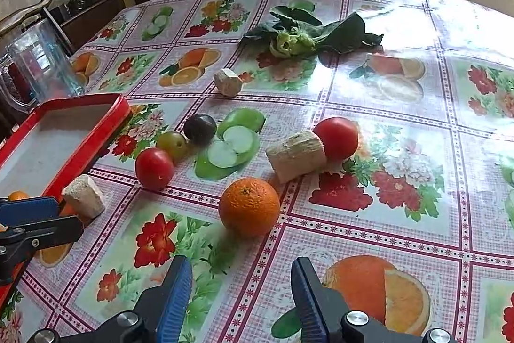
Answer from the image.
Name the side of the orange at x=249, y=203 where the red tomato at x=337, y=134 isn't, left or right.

left

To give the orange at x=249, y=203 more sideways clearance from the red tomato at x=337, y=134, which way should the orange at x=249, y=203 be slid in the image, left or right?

left

